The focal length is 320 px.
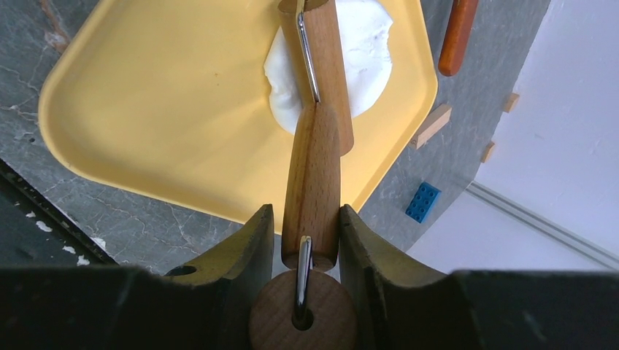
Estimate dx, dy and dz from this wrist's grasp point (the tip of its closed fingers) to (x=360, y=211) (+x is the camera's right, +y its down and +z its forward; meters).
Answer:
(0.071, 0.029, 0.266)

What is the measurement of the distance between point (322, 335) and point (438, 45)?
336 millimetres

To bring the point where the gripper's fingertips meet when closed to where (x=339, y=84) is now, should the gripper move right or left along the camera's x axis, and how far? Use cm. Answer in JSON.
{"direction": "right", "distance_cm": 2.0}

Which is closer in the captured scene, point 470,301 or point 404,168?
point 470,301

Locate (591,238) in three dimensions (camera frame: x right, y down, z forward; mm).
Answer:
(634, 140, 699)

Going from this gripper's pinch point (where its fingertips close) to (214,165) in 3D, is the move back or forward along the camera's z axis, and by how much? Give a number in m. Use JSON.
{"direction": "forward", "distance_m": 0.057}

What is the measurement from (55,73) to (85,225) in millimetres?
87

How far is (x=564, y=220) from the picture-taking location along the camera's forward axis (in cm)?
72.4

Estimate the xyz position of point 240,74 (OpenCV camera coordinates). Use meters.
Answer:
(-0.040, -0.060, 0.185)

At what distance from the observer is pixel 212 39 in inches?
6.42

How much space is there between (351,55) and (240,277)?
169mm

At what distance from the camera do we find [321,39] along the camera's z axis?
6.34 inches

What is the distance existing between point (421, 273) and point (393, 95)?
0.27m

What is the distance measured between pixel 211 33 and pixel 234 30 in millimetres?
14

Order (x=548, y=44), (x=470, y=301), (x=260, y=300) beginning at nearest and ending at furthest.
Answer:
(x=470, y=301) → (x=260, y=300) → (x=548, y=44)

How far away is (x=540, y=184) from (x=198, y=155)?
798 millimetres

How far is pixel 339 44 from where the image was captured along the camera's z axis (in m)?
0.17

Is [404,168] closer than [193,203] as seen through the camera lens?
No

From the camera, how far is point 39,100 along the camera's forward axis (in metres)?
0.12

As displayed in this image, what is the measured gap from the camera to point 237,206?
243 mm

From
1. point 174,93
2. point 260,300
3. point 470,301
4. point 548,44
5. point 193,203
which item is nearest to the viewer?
point 470,301

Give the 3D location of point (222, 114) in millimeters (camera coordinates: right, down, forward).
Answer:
(-52, -38, 191)

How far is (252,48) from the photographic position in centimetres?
18.2

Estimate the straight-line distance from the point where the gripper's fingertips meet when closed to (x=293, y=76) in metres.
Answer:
0.08

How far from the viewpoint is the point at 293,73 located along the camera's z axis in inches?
7.27

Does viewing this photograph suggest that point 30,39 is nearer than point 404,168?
Yes

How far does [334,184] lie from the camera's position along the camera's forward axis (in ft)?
0.47
